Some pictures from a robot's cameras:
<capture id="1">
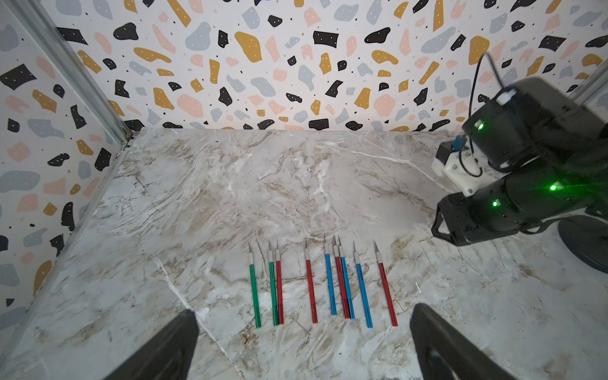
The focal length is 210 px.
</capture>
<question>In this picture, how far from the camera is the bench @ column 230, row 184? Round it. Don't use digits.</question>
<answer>Nineteen inches</answer>
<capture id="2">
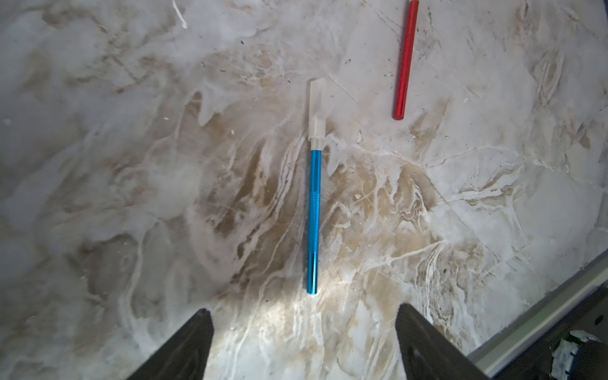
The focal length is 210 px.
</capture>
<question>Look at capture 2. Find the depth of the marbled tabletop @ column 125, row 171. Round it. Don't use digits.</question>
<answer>Five inches</answer>
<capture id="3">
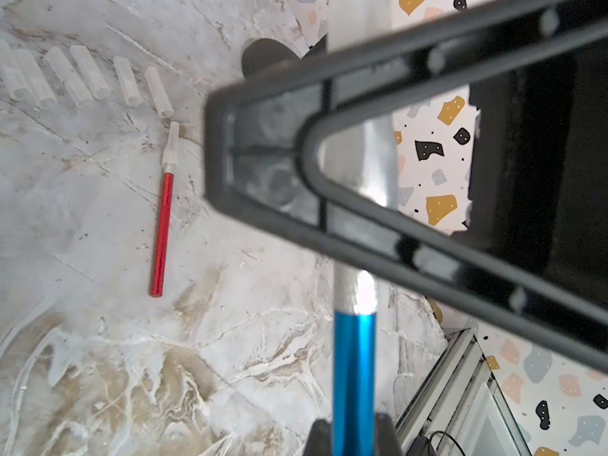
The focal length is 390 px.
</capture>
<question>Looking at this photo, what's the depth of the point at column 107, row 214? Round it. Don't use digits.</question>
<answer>Eleven inches</answer>
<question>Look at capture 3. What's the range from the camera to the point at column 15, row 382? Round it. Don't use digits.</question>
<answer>Nine inches</answer>
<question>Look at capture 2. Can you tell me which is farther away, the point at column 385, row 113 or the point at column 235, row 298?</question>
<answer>The point at column 385, row 113</answer>
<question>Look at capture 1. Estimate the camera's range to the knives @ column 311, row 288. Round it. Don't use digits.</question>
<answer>Fourteen inches</answer>
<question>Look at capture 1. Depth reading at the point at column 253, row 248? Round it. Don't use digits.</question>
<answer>Sixteen inches</answer>
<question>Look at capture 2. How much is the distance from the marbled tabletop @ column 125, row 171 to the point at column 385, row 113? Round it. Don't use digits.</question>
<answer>Seven inches</answer>
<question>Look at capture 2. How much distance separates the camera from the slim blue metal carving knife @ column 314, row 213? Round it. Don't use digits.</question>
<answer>Six inches</answer>
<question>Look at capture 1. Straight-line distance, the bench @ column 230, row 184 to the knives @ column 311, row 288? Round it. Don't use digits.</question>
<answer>Eleven inches</answer>
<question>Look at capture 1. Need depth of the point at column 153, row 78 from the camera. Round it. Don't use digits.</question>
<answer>Nineteen inches</answer>
